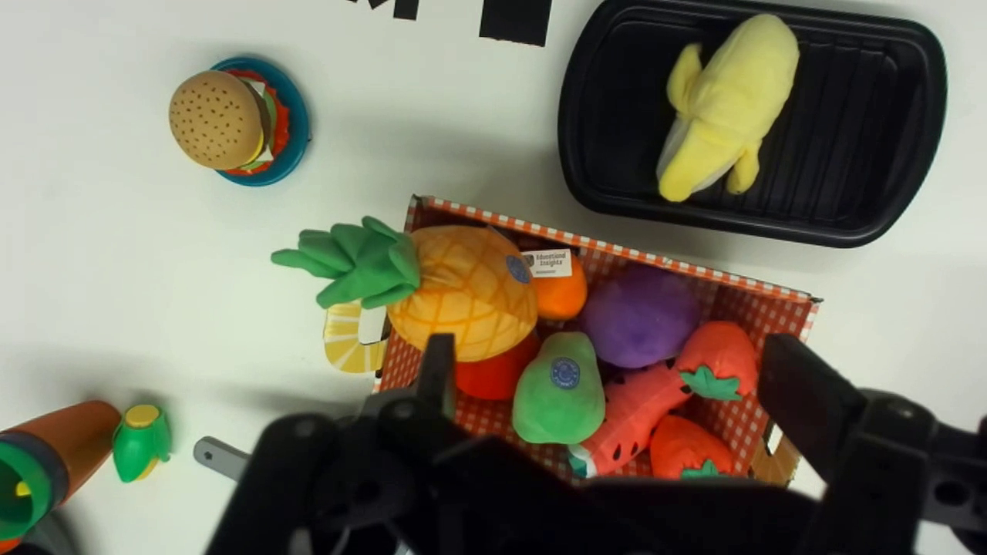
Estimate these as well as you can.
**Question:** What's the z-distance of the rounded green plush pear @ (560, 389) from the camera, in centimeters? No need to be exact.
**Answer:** Approx. 37 cm

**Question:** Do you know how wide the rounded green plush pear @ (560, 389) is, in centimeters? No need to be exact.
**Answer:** Approx. 6 cm

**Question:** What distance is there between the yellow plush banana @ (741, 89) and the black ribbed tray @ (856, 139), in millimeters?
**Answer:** Approx. 120 mm

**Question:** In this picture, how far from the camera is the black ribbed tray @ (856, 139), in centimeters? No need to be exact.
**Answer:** Approx. 41 cm

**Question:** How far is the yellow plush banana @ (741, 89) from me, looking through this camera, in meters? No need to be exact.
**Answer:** Approx. 0.36 m

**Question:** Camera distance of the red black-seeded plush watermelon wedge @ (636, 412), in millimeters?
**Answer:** Approx. 410 mm

